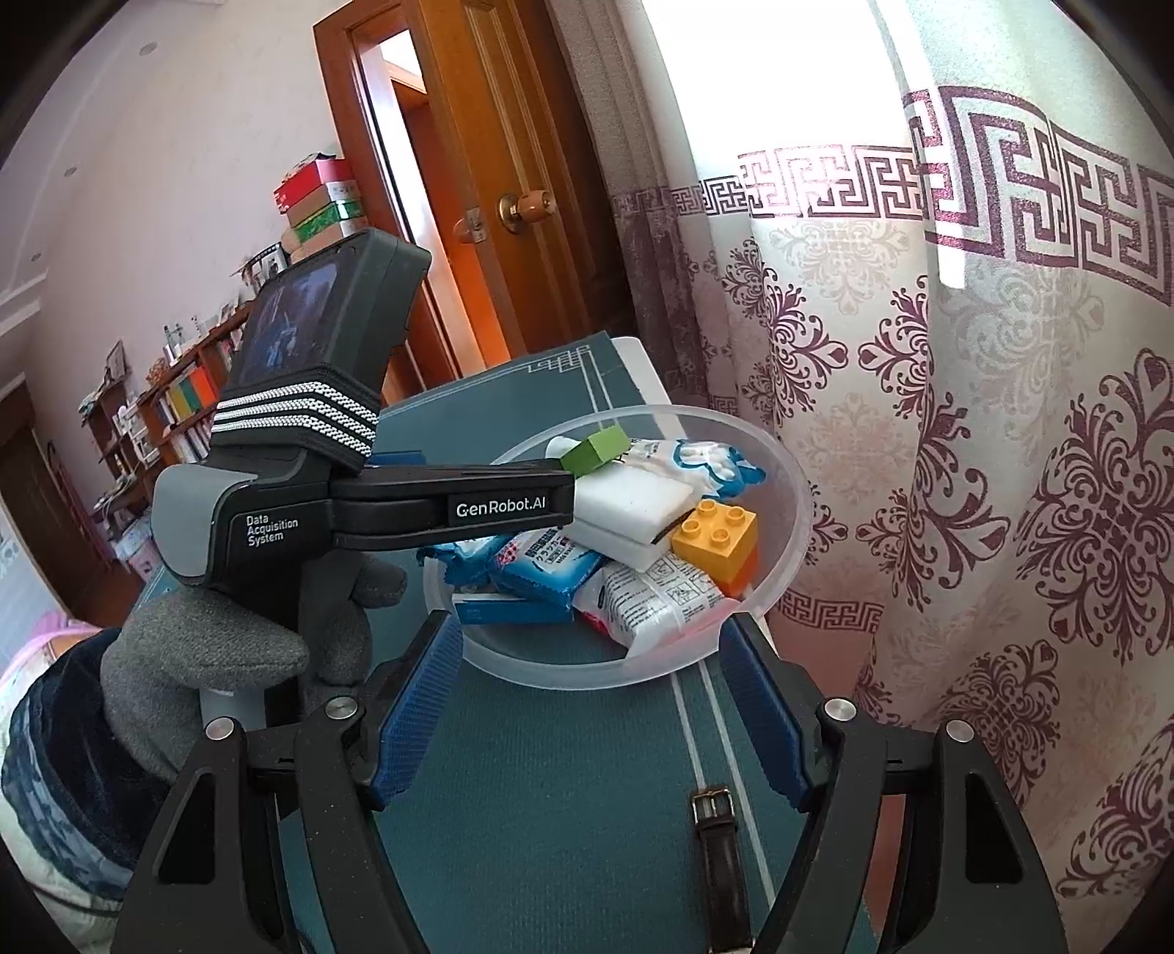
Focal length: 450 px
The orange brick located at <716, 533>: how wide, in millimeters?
37 mm.
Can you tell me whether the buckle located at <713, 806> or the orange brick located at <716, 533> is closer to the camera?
The buckle.
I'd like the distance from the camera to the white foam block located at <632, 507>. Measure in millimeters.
205 mm.
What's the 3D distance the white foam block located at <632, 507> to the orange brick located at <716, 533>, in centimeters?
4.2 cm.
